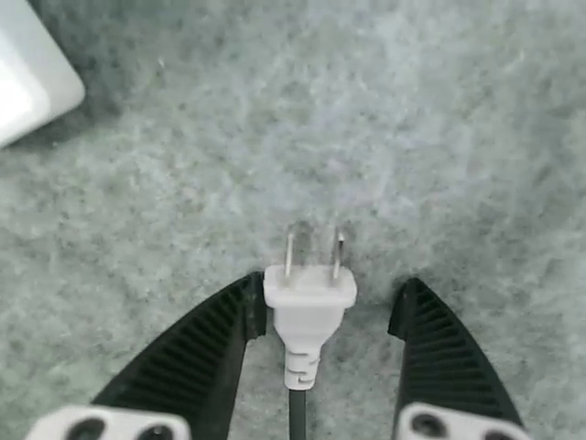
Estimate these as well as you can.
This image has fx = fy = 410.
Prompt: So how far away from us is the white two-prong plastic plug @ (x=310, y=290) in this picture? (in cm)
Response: Close to 10.7 cm.

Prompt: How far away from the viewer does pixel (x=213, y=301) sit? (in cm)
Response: It's roughly 10.5 cm from the lens.

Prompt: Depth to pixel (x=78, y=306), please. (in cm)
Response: That's 11.8 cm.

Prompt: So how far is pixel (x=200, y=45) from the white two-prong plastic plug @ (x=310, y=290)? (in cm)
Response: ~6.4 cm

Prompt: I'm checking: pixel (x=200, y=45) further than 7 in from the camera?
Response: no

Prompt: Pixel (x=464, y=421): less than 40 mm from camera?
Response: no

